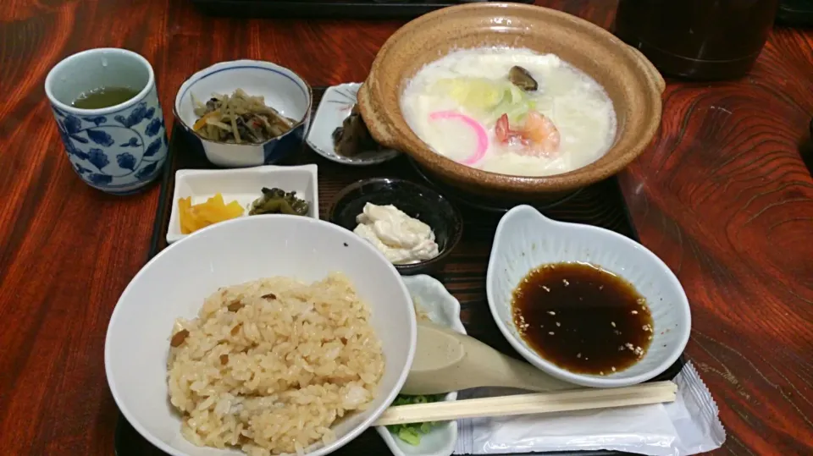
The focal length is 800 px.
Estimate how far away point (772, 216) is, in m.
0.512
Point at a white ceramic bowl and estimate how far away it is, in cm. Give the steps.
Pixel: (601, 251)
Opposite edges: (494, 238), (688, 339)
Apparent size = √((688 - 494)² + (339 - 238)²) = 219 px
Physical size ≈ 12.1 cm
Depth = focal length · physical size / apparent size = 800 · 12.1 / 219 = 44.2 cm
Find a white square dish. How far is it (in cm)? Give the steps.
Pixel: (241, 189)
Opposite edges: (172, 197), (316, 178)
Apparent size = √((316 - 172)² + (197 - 178)²) = 145 px
Physical size ≈ 8.8 cm
Depth = focal length · physical size / apparent size = 800 · 8.8 / 145 = 48.6 cm
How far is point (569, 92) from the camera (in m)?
0.541
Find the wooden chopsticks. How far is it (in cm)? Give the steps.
Pixel: (532, 404)
Opposite edges: (379, 417), (677, 389)
Apparent size = √((677 - 379)² + (417 - 389)²) = 299 px
Physical size ≈ 14.6 cm
Depth = focal length · physical size / apparent size = 800 · 14.6 / 299 = 39.1 cm
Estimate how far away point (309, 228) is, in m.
0.413
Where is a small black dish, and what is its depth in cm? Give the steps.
Pixel: (411, 206)
Opposite edges: (340, 191), (461, 235)
Apparent size = √((461 - 340)² + (235 - 191)²) = 129 px
Physical size ≈ 7.7 cm
Depth = focal length · physical size / apparent size = 800 · 7.7 / 129 = 47.8 cm
